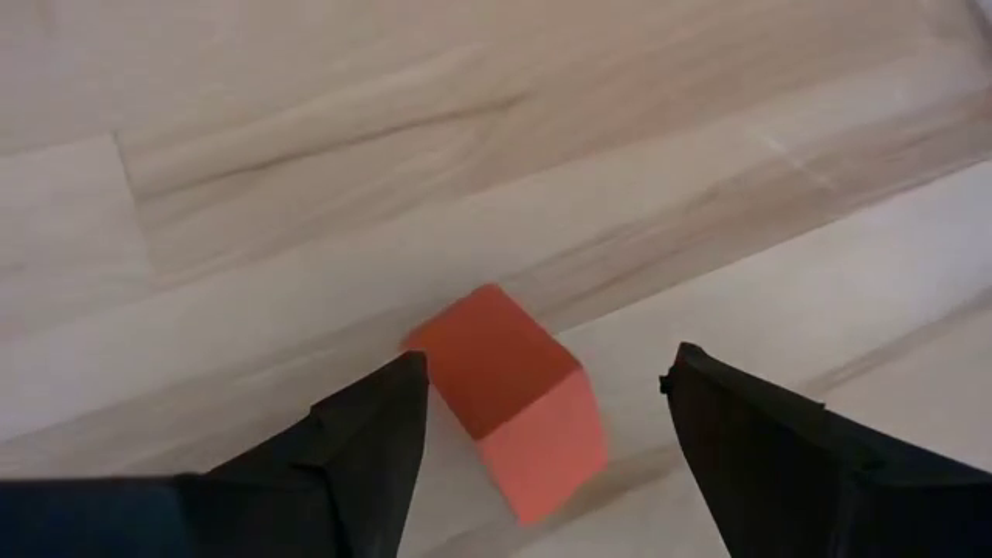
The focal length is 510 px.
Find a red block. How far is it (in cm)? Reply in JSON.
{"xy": [507, 378], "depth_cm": 11.2}
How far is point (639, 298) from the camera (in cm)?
14.8
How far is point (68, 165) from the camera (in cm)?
12.8
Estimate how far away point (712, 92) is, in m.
0.168
